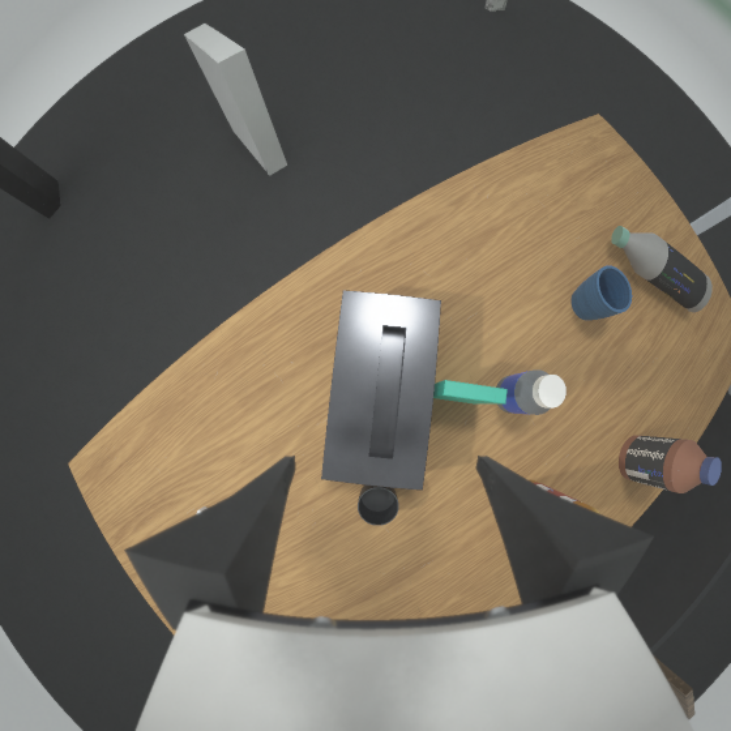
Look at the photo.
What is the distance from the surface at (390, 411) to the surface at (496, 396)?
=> 10.0 cm
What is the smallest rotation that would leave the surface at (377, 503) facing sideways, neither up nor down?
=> 89 deg
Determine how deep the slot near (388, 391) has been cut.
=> 2.2 cm
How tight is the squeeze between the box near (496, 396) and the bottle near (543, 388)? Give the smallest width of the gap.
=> 2.3 cm
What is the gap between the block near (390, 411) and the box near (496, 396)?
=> 0.5 cm
